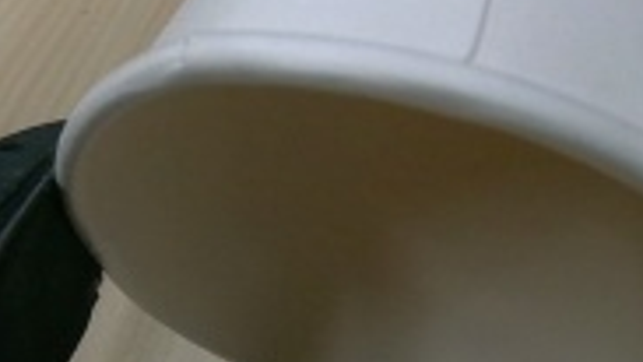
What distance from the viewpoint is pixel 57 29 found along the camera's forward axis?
0.349 meters

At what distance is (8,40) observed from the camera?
1.147 feet

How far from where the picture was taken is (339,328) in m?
0.101

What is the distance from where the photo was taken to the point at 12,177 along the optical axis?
76 millimetres

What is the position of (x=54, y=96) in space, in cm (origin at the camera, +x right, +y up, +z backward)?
(-11.0, 3.5, -31.7)

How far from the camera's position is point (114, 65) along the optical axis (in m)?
0.323

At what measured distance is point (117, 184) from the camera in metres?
0.079

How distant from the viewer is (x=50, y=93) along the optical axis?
12.53 inches

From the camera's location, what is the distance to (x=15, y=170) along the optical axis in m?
0.077

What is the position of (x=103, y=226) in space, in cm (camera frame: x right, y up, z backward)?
(-2.3, -0.5, -8.1)

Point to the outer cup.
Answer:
(447, 258)
